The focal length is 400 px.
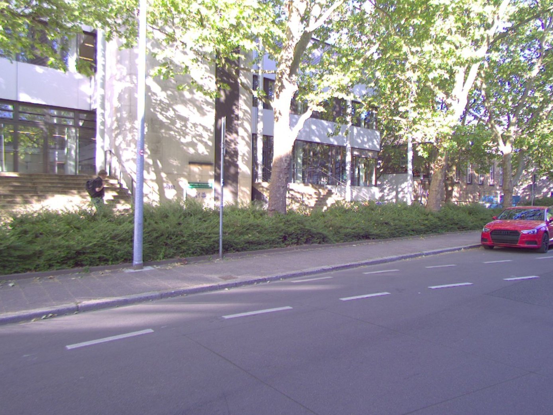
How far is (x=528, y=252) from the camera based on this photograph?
38.7 feet

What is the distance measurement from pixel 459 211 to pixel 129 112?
16082 mm

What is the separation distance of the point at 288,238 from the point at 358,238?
120 inches

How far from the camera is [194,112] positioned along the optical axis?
58.3 ft

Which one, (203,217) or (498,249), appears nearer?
(203,217)

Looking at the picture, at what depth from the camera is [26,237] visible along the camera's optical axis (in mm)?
7638

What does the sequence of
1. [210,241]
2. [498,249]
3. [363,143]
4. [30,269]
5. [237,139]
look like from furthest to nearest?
[363,143] > [237,139] > [498,249] > [210,241] > [30,269]

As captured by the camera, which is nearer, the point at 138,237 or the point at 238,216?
the point at 138,237

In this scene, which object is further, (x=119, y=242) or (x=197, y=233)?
(x=197, y=233)

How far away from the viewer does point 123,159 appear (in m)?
16.5

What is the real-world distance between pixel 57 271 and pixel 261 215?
5.82m

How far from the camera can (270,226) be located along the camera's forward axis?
35.5 ft

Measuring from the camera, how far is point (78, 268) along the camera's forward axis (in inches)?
294

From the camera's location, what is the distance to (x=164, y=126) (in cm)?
1687

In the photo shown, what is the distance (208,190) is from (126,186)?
3.61 m

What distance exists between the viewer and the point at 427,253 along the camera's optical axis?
11.7 m

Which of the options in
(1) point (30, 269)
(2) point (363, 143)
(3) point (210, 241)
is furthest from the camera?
(2) point (363, 143)

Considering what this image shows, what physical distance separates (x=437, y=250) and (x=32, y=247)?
10536 mm

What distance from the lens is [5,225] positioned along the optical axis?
25.8ft

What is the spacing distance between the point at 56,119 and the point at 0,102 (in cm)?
288

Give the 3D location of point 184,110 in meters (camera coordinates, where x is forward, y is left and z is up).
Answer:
(17.46, 4.07, 4.16)

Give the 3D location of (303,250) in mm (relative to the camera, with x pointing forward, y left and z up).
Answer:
(10791, -738, -1123)

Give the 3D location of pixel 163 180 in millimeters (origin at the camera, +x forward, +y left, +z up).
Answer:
(16945, 4835, 1109)
